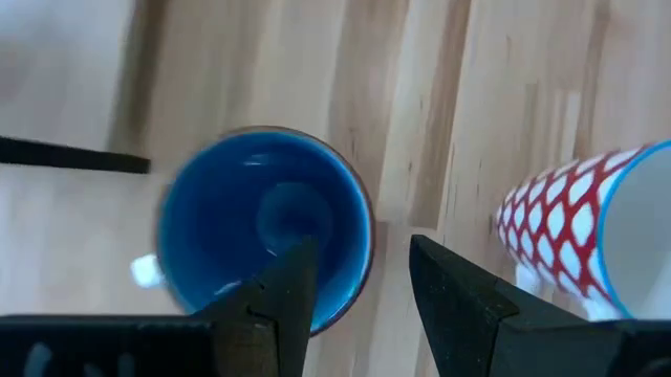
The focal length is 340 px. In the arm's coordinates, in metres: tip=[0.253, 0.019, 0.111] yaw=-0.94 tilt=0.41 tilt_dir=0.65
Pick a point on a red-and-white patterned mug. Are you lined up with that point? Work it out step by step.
Red-and-white patterned mug: at (583, 219)
Spot straight below the gripper: (355, 230)
Gap right in the image ≈ 0.092 m
Gap up in the image ≈ 0.009 m
Image right, in the arm's axes = (cos(yaw), sin(yaw)) = (cos(-0.94), sin(-0.94)) = (0.590, -0.808)
Image up, in the arm's axes = (-sin(yaw), cos(yaw)) = (0.808, 0.590)
Move = gap right × image right + gap up × image up = 0.092 × (0.590, -0.808) + 0.009 × (0.808, 0.590) = (0.062, -0.069) m
New position = tip + move = (0.253, 0.019) + (0.062, -0.069) = (0.315, -0.050) m
Distance to move = √(0.062² + (-0.069)²) = 0.093 m
Lined up (within 0.02 m)? 0.093 ≥ 0.02, so no
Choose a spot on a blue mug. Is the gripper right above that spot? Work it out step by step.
Blue mug: at (232, 235)
Spot straight below the gripper: (355, 230)
Gap right in the image ≈ -0.062 m
Gap up in the image ≈ 0.002 m
Image right, in the arm's axes = (cos(yaw), sin(yaw)) = (cos(-0.94), sin(-0.94)) = (0.590, -0.808)
Image up, in the arm's axes = (-sin(yaw), cos(yaw)) = (0.808, 0.590)
Move = gap right × image right + gap up × image up = -0.062 × (0.590, -0.808) + 0.002 × (0.808, 0.590) = (-0.035, 0.051) m
New position = tip + move = (0.253, 0.019) + (-0.035, 0.051) = (0.218, 0.070) m
Distance to move = √((-0.035)² + 0.051²) = 0.062 m
Lined up (within 0.02 m)? 0.062 ≥ 0.02, so no
